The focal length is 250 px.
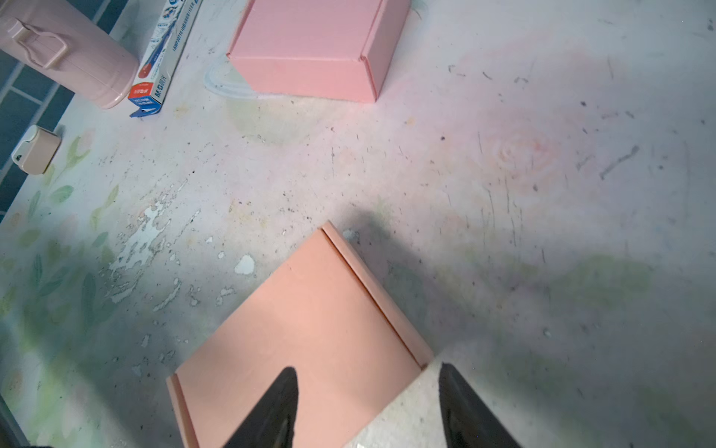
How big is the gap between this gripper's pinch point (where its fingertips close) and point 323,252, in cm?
8.5

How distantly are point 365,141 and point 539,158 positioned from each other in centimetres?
13.3

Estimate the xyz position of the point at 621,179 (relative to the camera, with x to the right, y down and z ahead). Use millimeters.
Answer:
(163, -33, 160)

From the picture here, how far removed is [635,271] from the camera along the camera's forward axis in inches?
5.78

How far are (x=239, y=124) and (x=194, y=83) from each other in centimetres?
11.6

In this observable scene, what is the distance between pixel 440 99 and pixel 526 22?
88 millimetres

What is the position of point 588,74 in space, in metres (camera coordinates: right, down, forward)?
(0.161, -0.108, 0.181)

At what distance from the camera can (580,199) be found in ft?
0.54

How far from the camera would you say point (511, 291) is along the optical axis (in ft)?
0.54

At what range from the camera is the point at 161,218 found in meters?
0.28

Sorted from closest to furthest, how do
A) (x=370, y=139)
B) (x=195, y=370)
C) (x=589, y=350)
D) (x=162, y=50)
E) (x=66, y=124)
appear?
(x=589, y=350) < (x=195, y=370) < (x=370, y=139) < (x=162, y=50) < (x=66, y=124)

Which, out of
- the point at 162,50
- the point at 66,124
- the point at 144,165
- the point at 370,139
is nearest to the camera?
the point at 370,139

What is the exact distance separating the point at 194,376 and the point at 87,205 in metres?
0.32

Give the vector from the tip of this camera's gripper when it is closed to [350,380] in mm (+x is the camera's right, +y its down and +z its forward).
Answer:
(-7, 26, 47)

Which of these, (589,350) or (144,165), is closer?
(589,350)

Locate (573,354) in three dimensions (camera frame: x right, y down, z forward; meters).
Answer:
(0.121, 0.065, 0.146)

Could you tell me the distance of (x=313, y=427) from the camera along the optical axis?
14.1 cm

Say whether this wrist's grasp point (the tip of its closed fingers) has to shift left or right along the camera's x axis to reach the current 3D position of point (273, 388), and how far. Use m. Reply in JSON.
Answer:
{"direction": "left", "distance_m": 0.028}

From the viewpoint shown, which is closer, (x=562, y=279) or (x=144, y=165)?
(x=562, y=279)

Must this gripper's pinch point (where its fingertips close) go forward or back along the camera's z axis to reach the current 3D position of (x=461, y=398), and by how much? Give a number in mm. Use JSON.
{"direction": "back", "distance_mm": 19}

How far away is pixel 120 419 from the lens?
0.766ft

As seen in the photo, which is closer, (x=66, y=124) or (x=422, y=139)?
(x=422, y=139)

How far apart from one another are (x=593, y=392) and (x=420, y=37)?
0.918 feet

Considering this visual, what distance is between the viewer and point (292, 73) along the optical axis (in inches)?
9.24

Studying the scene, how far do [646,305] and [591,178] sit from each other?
7.6cm

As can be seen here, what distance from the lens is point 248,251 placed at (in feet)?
0.77

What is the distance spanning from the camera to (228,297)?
0.750 feet
